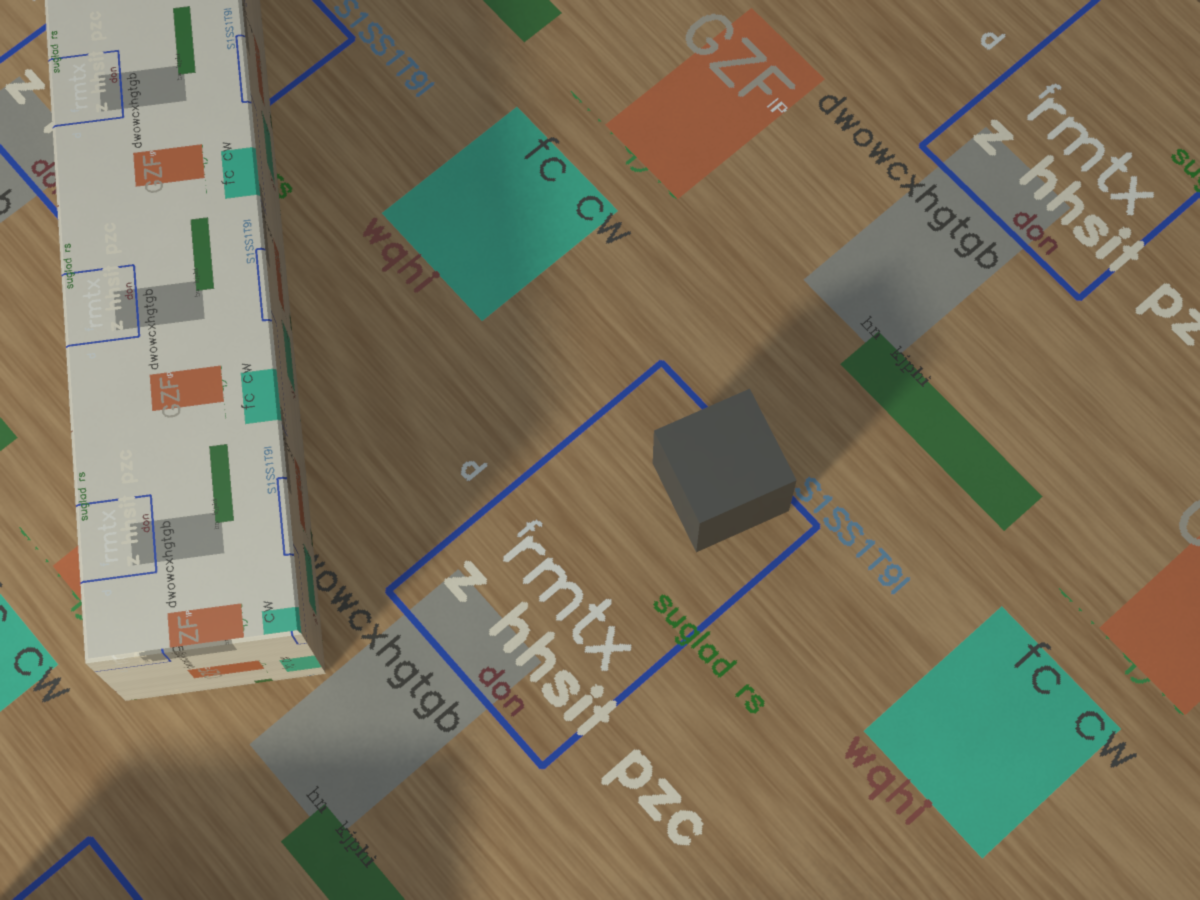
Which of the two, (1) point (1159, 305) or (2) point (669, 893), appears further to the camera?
(1) point (1159, 305)

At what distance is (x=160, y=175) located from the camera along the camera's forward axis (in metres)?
0.509

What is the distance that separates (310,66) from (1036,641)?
238mm

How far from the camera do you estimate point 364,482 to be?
1.732ft

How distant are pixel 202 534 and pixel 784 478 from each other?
0.440 feet

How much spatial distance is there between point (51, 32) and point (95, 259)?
0.203 ft

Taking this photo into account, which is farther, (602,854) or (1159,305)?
(1159,305)

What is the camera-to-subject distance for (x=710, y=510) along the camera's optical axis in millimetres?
498

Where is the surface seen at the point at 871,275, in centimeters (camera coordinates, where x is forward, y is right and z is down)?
(54.4, 6.9, -4.4)

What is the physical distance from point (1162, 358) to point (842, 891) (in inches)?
6.15

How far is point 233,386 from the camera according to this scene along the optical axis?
1.613ft

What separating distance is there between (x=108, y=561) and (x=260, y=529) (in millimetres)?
34

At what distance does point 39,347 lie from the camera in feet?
1.772

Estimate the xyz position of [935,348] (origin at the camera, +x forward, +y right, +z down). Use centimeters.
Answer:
(53.7, 8.4, -2.5)

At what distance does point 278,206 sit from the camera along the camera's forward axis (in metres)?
0.547

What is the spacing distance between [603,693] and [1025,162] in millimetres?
176

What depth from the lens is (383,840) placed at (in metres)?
0.500

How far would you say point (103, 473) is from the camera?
485 millimetres

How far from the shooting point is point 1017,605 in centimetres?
51.6

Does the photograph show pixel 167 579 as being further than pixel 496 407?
No

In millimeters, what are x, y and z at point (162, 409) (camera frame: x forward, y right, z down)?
(490, -100, -9)
